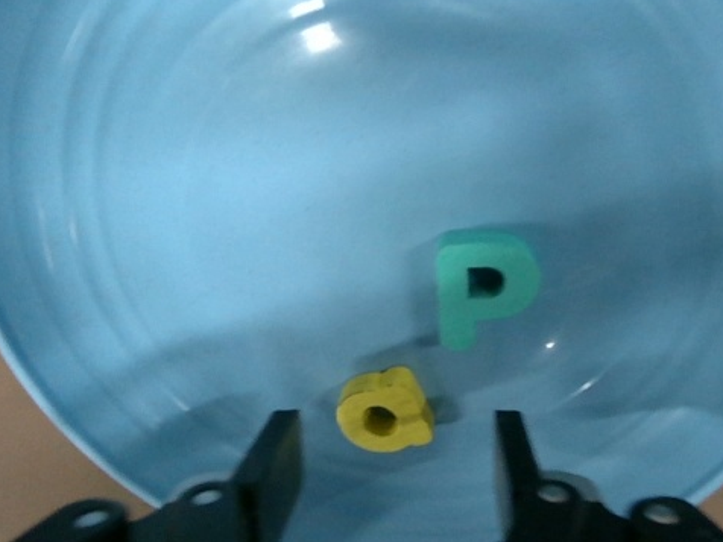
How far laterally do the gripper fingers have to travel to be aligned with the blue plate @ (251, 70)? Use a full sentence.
The left/right gap between the gripper fingers and the blue plate @ (251, 70) measures 3.0cm to the left.
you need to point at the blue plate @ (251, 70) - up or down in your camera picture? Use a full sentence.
To be aimed dead at the blue plate @ (251, 70), I should move in my camera view up.
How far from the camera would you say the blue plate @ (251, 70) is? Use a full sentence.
The camera is separated from the blue plate @ (251, 70) by 13.1cm.
